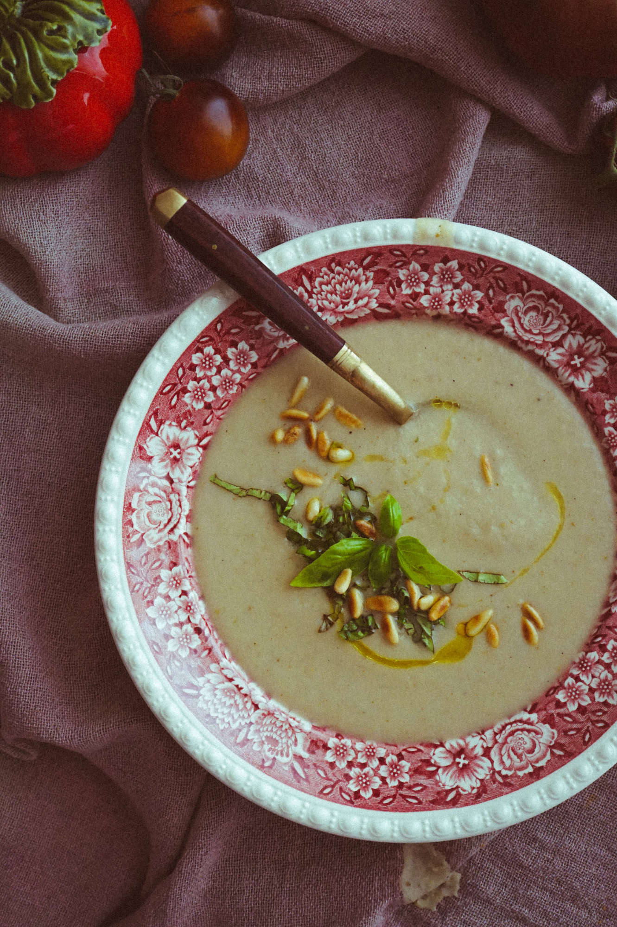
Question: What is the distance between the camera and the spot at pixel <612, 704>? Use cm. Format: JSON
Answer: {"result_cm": 40.7}

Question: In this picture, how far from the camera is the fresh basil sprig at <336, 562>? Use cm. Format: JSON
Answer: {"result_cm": 41.4}

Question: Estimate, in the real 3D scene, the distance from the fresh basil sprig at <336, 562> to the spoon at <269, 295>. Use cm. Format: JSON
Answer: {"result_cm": 10.8}

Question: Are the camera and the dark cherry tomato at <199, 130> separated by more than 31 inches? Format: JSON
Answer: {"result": false}

